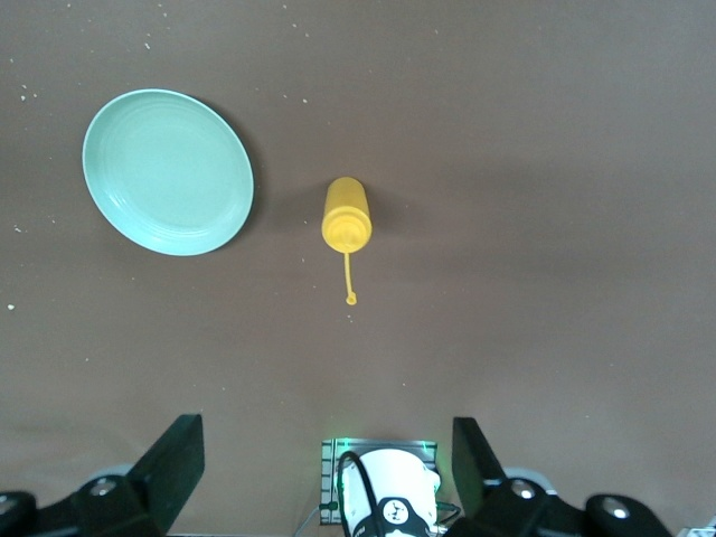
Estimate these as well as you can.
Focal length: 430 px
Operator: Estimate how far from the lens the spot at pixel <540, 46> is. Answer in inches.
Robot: 18.9 inches.
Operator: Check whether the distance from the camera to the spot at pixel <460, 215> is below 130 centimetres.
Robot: Yep.
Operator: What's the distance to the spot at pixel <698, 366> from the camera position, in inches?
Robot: 26.6 inches.
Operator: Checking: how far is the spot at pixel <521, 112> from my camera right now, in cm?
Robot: 50.8 centimetres.
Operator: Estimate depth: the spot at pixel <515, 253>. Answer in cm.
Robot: 58.5 centimetres.
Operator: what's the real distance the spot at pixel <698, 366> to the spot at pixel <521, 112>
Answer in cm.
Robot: 51.0 centimetres.
